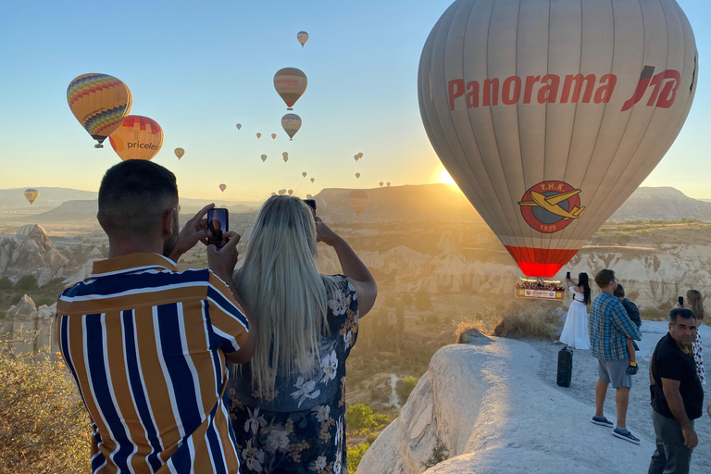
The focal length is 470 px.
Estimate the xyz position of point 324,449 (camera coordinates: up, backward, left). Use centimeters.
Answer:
(-91, -201, 13)

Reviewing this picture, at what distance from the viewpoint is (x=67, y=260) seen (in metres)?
53.6

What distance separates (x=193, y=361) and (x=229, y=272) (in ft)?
1.73

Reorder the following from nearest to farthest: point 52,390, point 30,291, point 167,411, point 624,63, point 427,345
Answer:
point 167,411, point 52,390, point 624,63, point 427,345, point 30,291

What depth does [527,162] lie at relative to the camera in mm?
11227

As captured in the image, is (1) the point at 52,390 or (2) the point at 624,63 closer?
(1) the point at 52,390

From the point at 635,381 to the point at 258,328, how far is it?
27.0 ft

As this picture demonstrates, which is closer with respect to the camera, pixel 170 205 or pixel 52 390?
pixel 170 205

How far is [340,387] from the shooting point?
6.89ft

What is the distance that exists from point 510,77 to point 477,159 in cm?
213

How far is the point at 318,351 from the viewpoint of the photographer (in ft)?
6.25

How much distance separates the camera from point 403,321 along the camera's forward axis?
36750 millimetres

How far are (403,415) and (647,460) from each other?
5363mm

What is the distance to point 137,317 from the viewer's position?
4.37 ft

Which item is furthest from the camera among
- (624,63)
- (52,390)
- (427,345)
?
(427,345)

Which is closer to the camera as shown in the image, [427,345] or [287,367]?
[287,367]

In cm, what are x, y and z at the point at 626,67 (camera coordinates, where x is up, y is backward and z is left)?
(367, -1014, -586)

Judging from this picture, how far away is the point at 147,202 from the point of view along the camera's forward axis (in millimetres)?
1492

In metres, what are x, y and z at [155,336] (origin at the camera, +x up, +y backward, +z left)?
(-0.28, -1.33, 0.57)

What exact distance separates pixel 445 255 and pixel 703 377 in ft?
150

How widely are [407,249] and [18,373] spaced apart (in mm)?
47299

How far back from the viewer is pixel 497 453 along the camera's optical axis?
177 inches

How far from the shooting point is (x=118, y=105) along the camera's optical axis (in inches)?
806
